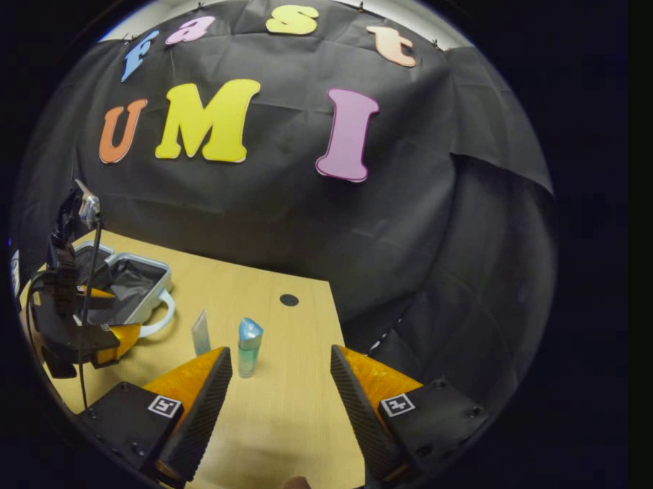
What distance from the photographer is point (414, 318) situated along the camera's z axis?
2.802 feet

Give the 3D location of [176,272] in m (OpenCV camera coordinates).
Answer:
(-0.441, 0.094, 0.564)

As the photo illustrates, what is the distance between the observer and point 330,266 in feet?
2.498

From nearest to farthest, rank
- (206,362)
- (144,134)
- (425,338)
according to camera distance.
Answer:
1. (206,362)
2. (144,134)
3. (425,338)

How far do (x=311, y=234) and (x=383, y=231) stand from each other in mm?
240

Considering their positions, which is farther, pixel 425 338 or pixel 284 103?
pixel 425 338

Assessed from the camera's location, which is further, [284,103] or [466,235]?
[466,235]

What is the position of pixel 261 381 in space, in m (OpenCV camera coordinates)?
(-0.106, 0.287, 0.333)

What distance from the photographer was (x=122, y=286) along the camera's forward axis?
39.8cm

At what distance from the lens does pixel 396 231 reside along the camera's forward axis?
747 millimetres

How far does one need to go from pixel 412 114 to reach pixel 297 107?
1.275 feet

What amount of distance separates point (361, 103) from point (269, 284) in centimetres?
69.5

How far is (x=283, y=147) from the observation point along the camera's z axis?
59.0 cm

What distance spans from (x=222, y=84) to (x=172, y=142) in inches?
10.86

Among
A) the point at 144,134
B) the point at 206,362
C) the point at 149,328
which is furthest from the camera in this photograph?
the point at 144,134

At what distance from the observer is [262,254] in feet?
2.350

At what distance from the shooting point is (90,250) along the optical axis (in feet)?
1.477

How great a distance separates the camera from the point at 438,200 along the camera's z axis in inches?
28.38

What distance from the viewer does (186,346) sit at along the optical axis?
0.347 metres

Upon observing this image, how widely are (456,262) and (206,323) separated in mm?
791

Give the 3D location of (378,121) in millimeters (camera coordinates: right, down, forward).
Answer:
(181, -430, 604)

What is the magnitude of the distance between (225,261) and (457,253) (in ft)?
2.704
